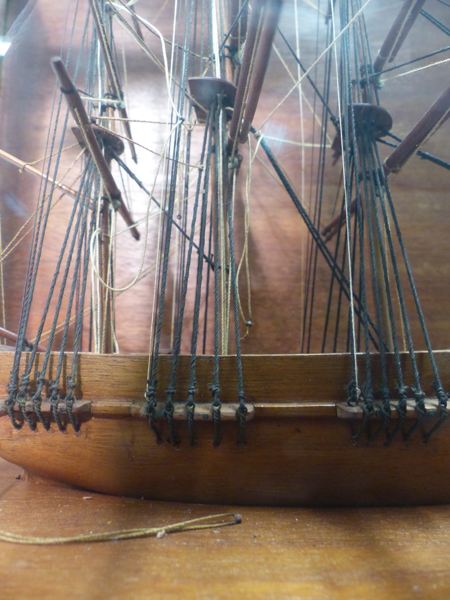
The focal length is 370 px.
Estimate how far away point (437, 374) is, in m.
0.178
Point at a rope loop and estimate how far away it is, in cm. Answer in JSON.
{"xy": [152, 409], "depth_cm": 16.9}
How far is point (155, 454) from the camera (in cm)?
18.1
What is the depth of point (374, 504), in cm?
18.7
